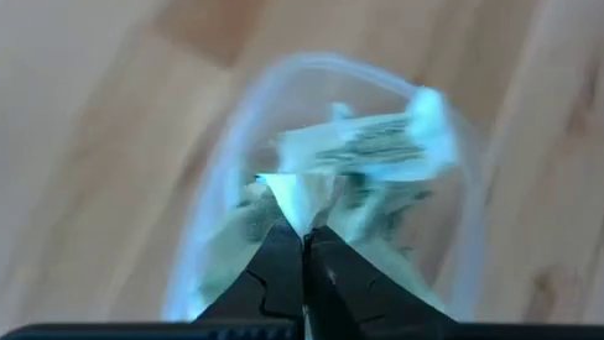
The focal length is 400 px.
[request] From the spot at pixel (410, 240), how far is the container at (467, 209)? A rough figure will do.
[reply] Approximately 37mm
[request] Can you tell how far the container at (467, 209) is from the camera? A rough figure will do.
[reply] Approximately 209mm
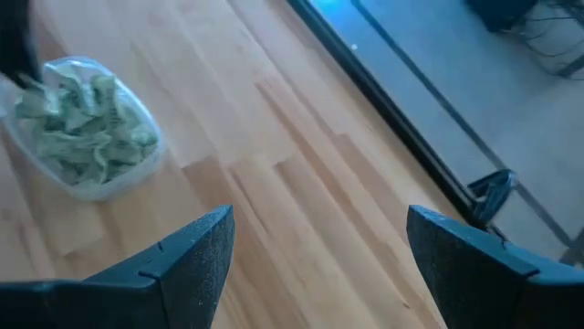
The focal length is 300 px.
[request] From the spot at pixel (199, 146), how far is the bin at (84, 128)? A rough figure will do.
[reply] Approximately 109mm
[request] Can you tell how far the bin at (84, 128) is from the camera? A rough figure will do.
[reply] Approximately 264mm
